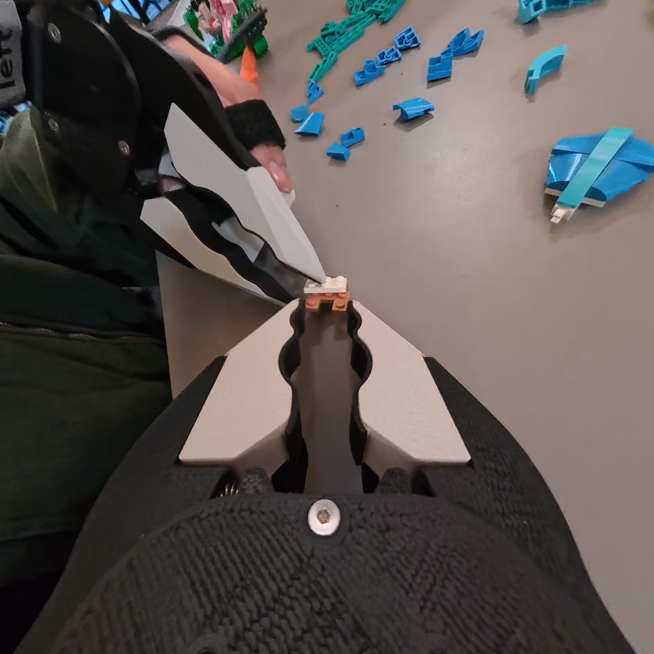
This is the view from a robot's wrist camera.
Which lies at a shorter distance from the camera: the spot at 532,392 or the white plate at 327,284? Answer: spot at 532,392
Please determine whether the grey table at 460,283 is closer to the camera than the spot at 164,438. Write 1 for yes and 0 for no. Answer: 0
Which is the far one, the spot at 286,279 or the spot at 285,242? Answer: spot at 286,279
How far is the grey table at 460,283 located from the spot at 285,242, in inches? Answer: 3.6
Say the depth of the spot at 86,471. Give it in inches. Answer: 6.8
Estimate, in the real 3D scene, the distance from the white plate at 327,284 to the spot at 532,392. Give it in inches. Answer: 4.2
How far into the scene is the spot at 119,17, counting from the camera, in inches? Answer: 4.3
